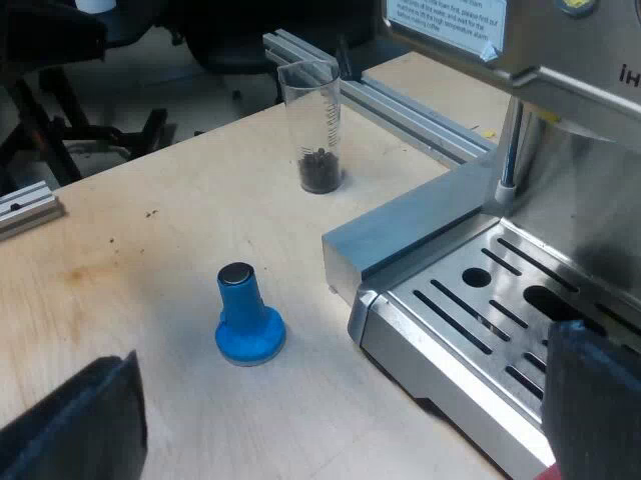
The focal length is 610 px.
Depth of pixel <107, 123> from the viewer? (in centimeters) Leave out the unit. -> 217.0
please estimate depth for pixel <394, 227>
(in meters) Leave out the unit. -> 0.463
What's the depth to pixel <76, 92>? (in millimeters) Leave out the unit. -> 2359
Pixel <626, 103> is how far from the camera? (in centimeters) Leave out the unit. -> 20.6
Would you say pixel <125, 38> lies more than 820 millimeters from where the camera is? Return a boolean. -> true
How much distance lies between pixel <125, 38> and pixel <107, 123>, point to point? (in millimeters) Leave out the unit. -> 1188
